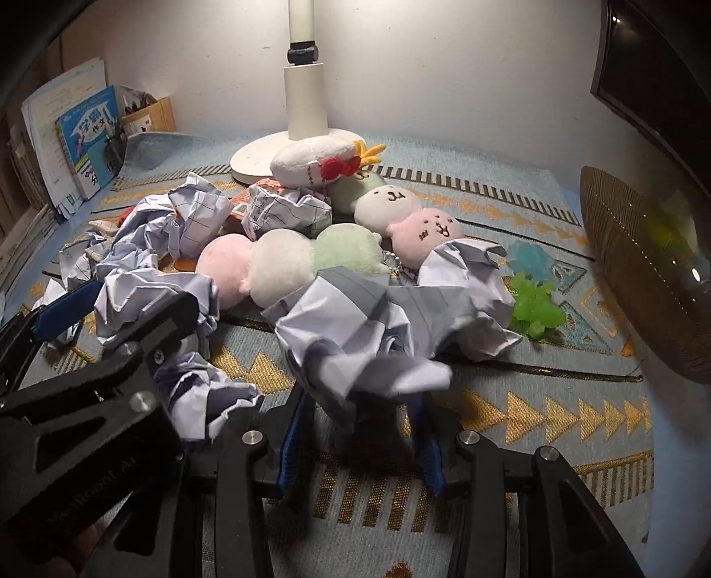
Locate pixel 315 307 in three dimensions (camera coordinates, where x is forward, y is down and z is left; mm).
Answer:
(90, -3, 14)

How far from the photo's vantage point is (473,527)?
44 millimetres

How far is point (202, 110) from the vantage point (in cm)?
30.0

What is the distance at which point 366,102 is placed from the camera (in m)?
0.283

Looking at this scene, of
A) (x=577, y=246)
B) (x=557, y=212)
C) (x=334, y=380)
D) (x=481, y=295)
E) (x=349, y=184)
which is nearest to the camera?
(x=334, y=380)

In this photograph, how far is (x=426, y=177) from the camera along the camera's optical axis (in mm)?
253

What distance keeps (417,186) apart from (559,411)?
22.3 centimetres

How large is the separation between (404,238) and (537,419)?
128mm

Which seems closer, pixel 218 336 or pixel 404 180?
pixel 218 336

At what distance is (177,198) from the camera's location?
0.417 ft

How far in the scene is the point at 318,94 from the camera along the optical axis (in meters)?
0.234

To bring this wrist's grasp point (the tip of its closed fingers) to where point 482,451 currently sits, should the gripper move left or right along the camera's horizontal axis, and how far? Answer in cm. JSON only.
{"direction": "right", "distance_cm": 3.6}

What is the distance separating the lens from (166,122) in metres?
0.283

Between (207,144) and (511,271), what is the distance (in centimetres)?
46.4

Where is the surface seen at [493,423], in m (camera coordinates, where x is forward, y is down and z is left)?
(0.115, 0.053, -0.066)

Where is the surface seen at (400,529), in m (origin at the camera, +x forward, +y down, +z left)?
(0.088, 0.090, -0.017)

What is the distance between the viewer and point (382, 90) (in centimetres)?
26.6

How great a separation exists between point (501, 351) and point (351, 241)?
0.096m

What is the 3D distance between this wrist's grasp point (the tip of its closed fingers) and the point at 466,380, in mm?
54

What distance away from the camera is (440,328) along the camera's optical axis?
103mm

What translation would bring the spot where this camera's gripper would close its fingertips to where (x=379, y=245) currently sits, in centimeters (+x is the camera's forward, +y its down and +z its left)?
(2.2, -7.5, -1.0)

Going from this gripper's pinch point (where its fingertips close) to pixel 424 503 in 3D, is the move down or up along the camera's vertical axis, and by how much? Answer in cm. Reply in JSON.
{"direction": "down", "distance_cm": 4.4}

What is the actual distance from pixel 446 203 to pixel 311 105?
192 mm

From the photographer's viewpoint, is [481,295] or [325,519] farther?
[481,295]

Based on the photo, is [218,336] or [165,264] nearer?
[218,336]

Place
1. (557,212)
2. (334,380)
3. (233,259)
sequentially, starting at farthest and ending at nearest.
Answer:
(557,212), (233,259), (334,380)

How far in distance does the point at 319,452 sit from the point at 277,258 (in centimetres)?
9.8
